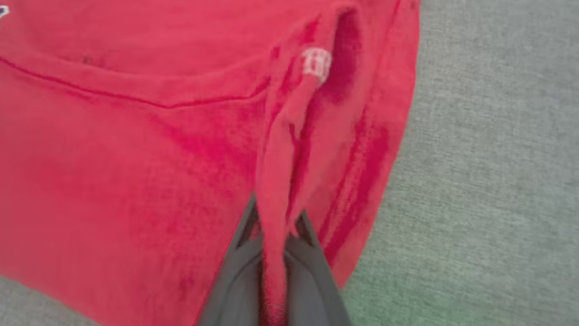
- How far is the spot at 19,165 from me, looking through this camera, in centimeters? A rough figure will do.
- 13 centimeters
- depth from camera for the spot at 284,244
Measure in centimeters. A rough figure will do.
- 8 centimeters
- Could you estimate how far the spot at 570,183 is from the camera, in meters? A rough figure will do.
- 0.13 meters
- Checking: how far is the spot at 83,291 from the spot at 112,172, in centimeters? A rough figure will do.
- 4 centimeters
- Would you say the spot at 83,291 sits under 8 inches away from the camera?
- Yes
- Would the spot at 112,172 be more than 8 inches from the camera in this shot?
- No
